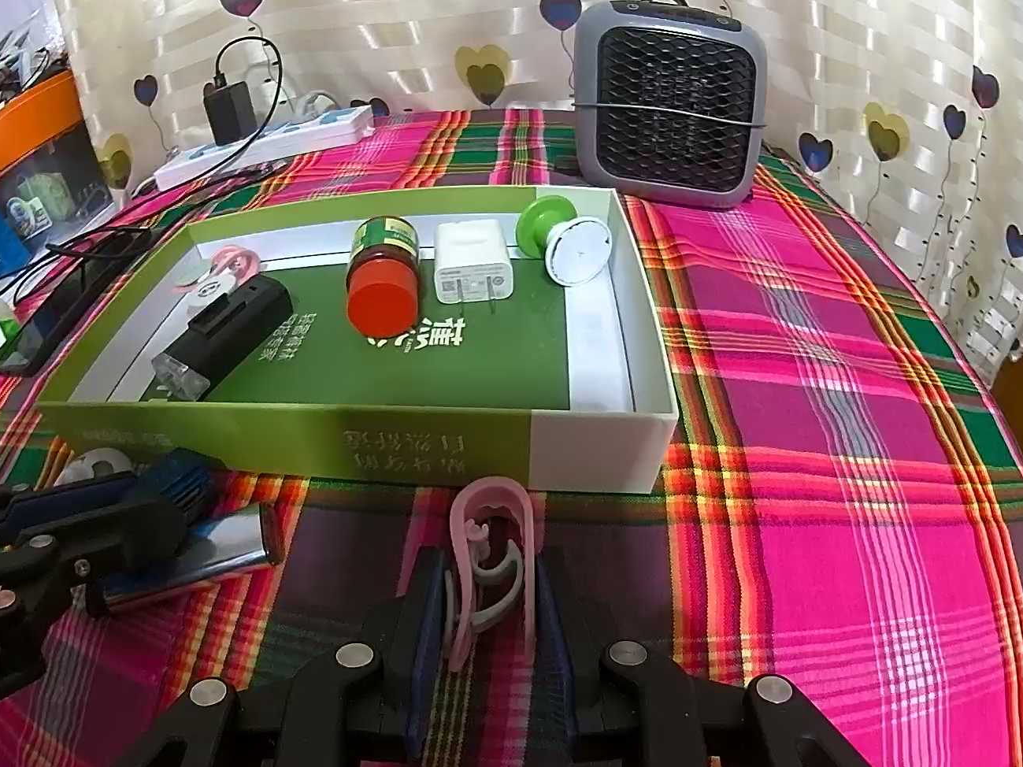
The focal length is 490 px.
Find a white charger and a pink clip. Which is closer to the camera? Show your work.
White charger: pixel (472, 271), depth ≈ 19.0 cm
Pink clip: pixel (492, 550), depth ≈ 13.1 cm
Comparison: 13.1 < 19.0
Closer to the camera: pink clip
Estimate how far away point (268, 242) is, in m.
0.23
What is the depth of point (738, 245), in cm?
23.5
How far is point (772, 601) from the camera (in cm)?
11.5
